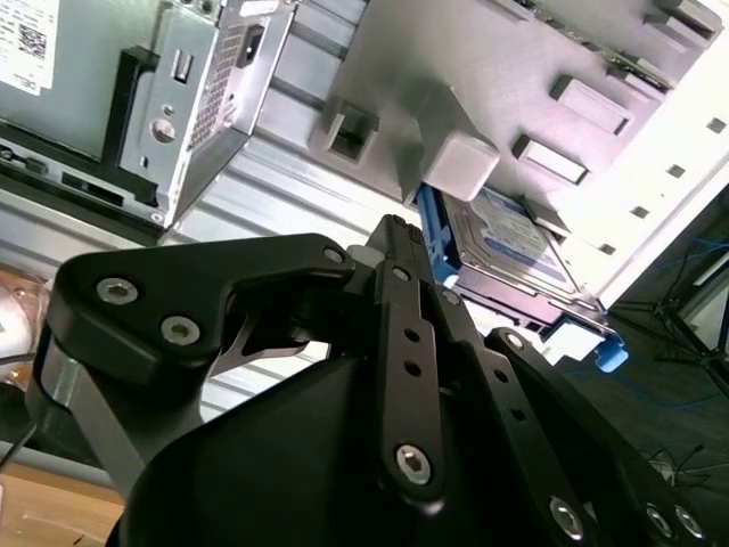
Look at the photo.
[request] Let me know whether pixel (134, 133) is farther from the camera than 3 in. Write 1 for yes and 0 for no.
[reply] 1
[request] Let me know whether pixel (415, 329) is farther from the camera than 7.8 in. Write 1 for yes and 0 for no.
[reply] 0
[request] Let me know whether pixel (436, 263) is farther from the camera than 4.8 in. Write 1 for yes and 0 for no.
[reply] 1
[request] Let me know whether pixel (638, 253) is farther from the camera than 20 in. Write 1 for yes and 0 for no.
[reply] 0
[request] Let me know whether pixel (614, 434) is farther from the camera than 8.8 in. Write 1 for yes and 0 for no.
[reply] 0
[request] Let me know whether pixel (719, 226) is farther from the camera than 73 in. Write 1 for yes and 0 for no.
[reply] 0
